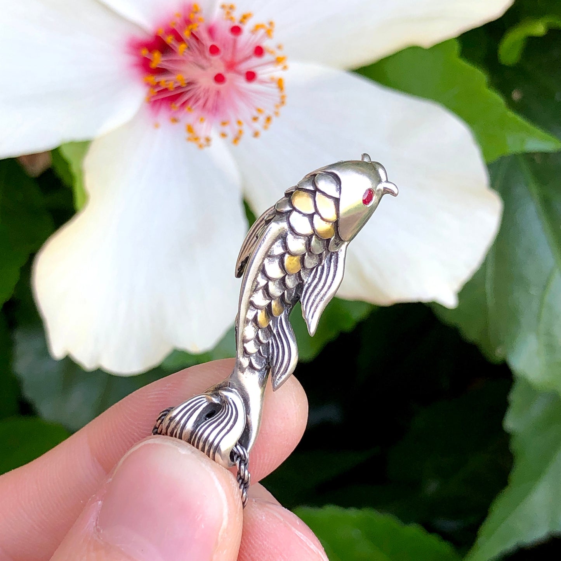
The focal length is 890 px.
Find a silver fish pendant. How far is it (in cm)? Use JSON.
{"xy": [270, 297], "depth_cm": 13.8}
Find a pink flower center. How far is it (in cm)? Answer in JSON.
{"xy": [213, 74], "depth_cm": 16.3}
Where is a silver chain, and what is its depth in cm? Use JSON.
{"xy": [242, 470], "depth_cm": 14.2}
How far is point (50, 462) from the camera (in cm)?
17.9
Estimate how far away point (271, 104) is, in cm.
16.8
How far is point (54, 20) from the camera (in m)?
0.14
